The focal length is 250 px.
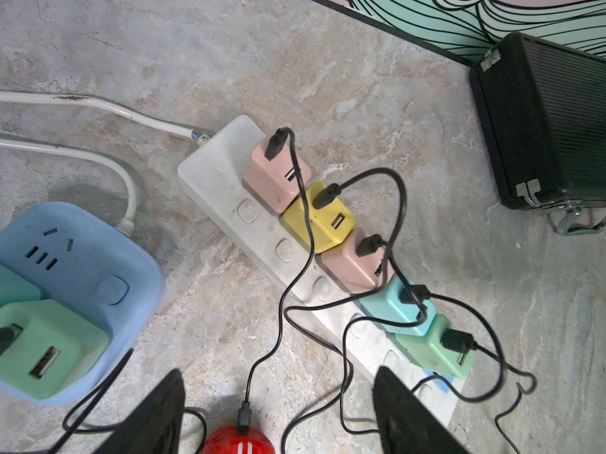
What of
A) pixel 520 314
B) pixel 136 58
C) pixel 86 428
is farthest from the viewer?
pixel 520 314

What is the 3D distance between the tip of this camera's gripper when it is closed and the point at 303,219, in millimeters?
107

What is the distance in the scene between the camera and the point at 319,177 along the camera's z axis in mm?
269

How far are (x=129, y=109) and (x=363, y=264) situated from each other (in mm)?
233

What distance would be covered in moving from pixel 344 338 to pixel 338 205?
0.310ft

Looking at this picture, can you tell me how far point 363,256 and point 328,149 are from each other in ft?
0.473

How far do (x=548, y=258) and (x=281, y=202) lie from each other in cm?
38.8

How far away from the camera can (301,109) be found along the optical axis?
11.03 inches

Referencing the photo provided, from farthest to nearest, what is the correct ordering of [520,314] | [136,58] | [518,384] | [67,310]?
[520,314] > [518,384] > [136,58] > [67,310]

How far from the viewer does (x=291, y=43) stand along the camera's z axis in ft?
0.971

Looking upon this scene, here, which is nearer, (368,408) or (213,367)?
(213,367)

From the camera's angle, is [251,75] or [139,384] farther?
[251,75]

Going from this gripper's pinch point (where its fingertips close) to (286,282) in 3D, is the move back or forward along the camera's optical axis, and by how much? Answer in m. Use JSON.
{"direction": "forward", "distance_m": 0.105}

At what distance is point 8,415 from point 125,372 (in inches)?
2.68

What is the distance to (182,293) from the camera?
19.3cm

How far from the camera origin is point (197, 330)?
0.191m

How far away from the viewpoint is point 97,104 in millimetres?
200

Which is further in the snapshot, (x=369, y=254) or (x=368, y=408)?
(x=368, y=408)

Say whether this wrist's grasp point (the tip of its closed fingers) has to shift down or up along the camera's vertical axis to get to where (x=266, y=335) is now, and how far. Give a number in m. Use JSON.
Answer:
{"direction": "down", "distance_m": 0.034}

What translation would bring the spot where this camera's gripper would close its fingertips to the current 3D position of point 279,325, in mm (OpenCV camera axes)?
(-12, 28, 121)

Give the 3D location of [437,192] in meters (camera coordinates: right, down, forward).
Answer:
(0.160, -0.038, 0.324)

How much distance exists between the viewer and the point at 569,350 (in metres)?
0.340

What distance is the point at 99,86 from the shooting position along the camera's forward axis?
8.25 inches

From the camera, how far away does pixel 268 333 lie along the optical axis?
21.1 centimetres

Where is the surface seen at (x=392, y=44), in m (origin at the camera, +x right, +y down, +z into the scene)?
(0.119, -0.231, 0.361)

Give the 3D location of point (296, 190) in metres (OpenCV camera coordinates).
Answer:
(-0.005, -0.023, 0.173)
